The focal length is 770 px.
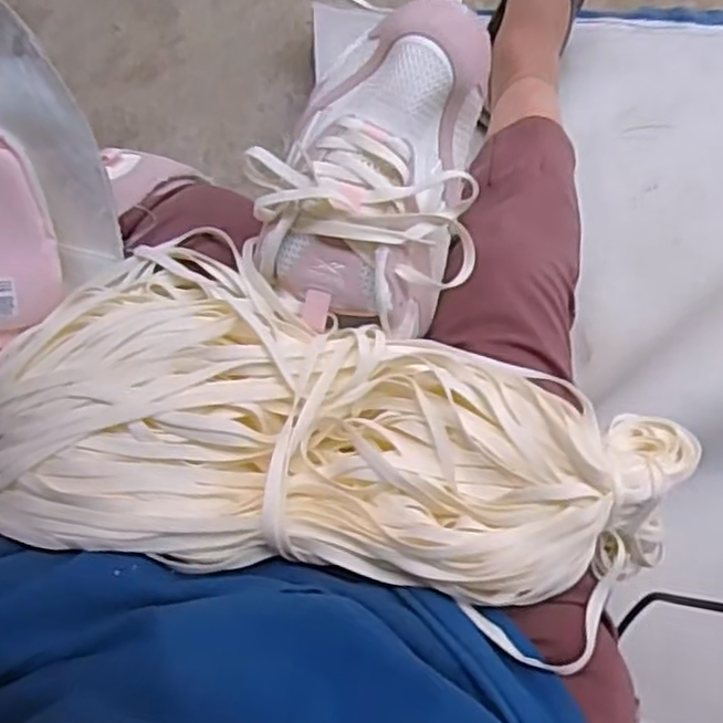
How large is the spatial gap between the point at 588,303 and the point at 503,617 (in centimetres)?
49.3

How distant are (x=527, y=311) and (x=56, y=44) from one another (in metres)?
0.682

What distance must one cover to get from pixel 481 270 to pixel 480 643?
0.237 metres

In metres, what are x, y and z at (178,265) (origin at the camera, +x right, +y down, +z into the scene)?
(-0.115, -0.060, 0.477)

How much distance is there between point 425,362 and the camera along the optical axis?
1.469ft

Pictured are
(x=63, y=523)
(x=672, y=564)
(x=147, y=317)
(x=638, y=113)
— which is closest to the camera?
(x=63, y=523)

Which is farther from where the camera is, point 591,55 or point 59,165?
point 591,55

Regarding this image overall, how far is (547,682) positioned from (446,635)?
0.056 metres

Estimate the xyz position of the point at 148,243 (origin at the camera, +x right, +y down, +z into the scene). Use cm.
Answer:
(-14.2, -7.8, 50.6)

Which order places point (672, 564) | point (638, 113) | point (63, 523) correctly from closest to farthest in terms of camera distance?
point (63, 523) < point (672, 564) < point (638, 113)

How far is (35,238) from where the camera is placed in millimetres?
464

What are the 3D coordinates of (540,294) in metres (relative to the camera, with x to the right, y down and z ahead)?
(0.118, -0.044, 0.519)

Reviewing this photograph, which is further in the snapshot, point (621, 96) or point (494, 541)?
point (621, 96)

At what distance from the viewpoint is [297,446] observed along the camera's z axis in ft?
1.454

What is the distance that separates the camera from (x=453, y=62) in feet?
1.535

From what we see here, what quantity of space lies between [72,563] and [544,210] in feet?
1.338

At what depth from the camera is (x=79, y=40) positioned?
890mm

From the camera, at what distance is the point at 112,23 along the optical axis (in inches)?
35.76

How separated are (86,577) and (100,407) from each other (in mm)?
91

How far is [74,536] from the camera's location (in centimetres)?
39.5

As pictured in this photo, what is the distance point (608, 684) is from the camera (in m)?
0.421

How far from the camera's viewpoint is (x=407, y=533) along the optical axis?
0.417 m

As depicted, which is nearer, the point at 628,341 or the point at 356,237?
the point at 356,237
